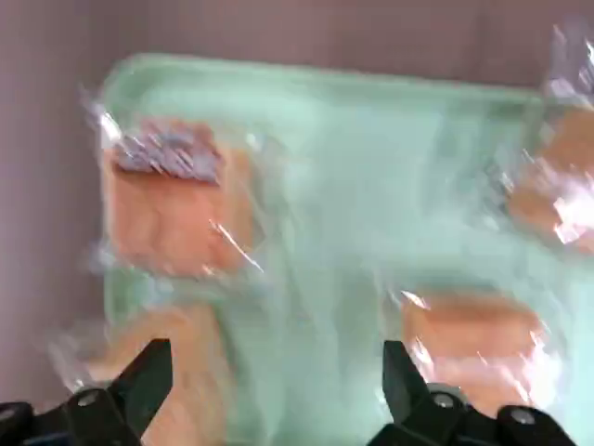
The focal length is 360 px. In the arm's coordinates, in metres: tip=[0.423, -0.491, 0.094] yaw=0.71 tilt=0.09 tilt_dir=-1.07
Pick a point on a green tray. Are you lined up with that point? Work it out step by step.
Green tray: pixel (324, 186)
Going straight down, the gripper lands at: (291, 273)
Gap right in the image ≈ 0.022 m
Gap up in the image ≈ 0.060 m
Image right, in the arm's axes = (cos(yaw), sin(yaw)) = (cos(0.71), sin(0.71)) = (0.758, 0.652)
Image up, in the arm's axes = (-sin(yaw), cos(yaw)) = (-0.652, 0.758)
Move = gap right × image right + gap up × image up = 0.022 × (0.758, 0.652) + 0.060 × (-0.652, 0.758) = (-0.022, 0.060) m
Target = tip + move = (0.423, -0.491) + (-0.022, 0.060) = (0.401, -0.431) m
Distance to move = √((-0.022)² + 0.060²) = 0.064 m
Lined up (within 0.02 m)? 0.064 ≥ 0.02, so no
